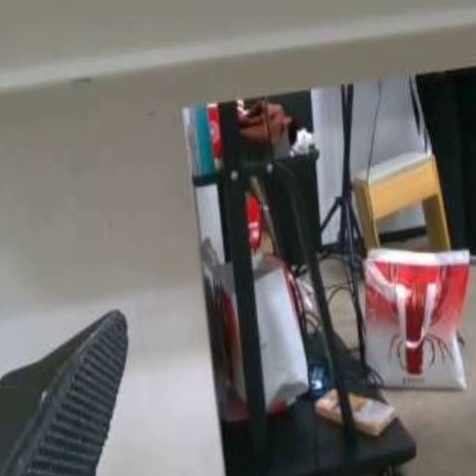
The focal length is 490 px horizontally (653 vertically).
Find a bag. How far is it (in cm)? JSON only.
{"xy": [415, 287], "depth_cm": 138.2}
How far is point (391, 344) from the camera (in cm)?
142.2
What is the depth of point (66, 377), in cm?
9.4
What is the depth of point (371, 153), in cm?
296.4
